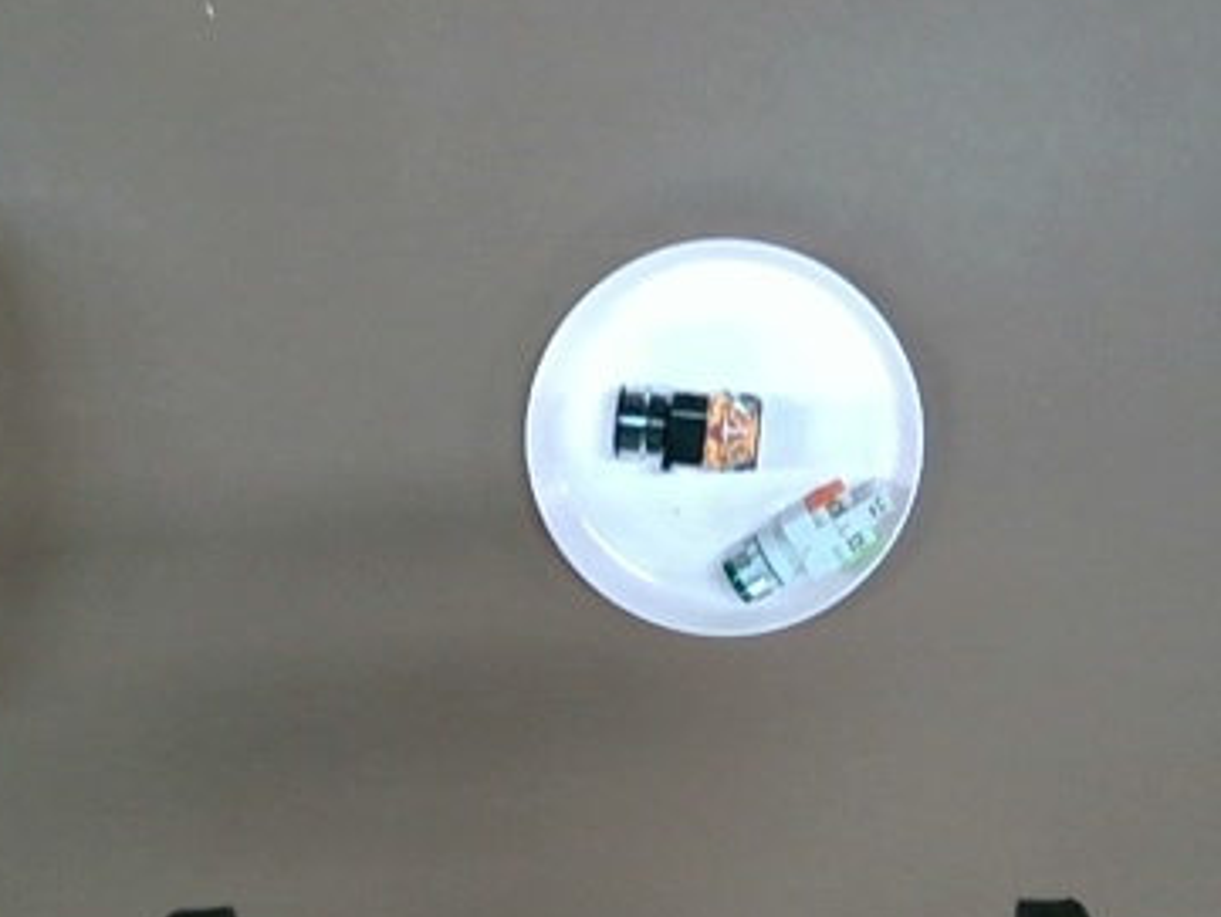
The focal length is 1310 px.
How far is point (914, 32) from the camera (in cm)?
59.8
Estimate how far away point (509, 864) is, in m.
0.653
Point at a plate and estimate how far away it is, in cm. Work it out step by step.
Pixel: (711, 312)
Edge pixels: (525, 438), (921, 438)
Size in pixels = 921 − 525 = 396 px
True size ≈ 18.5 cm
Distance from the camera = focal length × true size ÷ size in pixels = 1310 × 18.5 ÷ 396 = 61.2 cm
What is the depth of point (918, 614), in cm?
63.2
